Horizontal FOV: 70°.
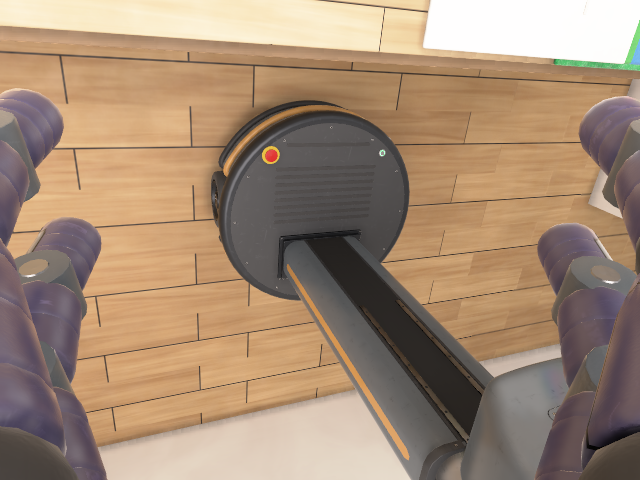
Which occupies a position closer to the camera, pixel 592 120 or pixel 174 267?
pixel 592 120

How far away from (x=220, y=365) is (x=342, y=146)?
100.3 cm

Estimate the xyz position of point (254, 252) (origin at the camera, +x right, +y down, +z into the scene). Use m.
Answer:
(-0.187, 0.036, 1.313)

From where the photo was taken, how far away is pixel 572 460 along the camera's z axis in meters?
0.089

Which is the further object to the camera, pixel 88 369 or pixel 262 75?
pixel 88 369

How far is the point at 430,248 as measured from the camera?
191.0 centimetres

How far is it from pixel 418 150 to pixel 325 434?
3.885ft

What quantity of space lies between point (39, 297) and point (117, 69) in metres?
1.279

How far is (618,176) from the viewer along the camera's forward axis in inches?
4.38

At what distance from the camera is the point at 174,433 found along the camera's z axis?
5.957 ft

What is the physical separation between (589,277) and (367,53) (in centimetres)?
67.5

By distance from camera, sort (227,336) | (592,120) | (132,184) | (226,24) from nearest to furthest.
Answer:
(592,120) < (226,24) < (132,184) < (227,336)

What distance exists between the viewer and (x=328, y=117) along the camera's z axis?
122.1 cm

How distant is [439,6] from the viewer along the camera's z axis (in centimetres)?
67.3

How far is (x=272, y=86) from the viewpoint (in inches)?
54.65

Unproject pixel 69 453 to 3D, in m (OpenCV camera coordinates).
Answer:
(-0.049, 0.041, 0.089)

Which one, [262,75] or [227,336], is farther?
[227,336]

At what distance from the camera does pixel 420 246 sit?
188.5 centimetres

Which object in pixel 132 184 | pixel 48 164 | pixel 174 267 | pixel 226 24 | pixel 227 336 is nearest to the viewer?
pixel 226 24

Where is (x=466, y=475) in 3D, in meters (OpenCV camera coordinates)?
(0.195, 0.314, 0.613)

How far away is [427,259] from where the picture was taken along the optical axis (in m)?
1.931

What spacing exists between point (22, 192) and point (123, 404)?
1822 mm

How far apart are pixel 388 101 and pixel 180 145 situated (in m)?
0.696
